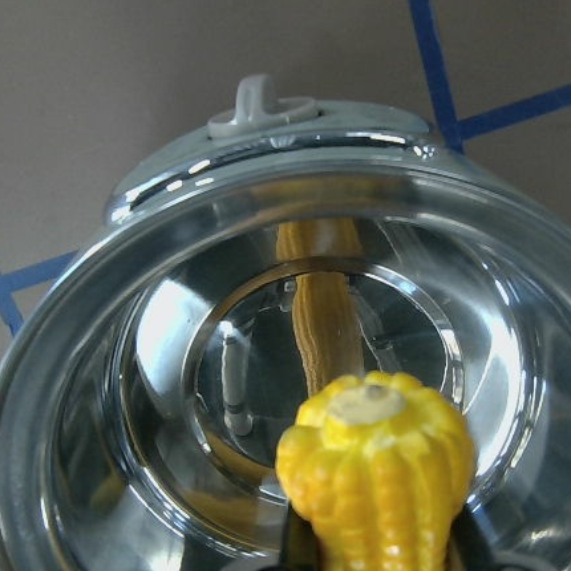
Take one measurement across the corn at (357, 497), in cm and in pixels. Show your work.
True size: about 4.0 cm
Edge pixels: (288, 497), (465, 497)
Size in pixels = 465 - 288 = 177 px
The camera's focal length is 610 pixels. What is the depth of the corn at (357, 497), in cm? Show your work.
Depth = focal length * true size / size in pixels = 610 * 4.0 / 177 = 13.8 cm
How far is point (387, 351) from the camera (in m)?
0.304
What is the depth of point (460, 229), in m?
0.203
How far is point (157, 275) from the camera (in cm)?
19.9
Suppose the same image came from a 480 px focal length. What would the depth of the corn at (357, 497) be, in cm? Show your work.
Depth = focal length * true size / size in pixels = 480 * 4.0 / 177 = 10.8 cm
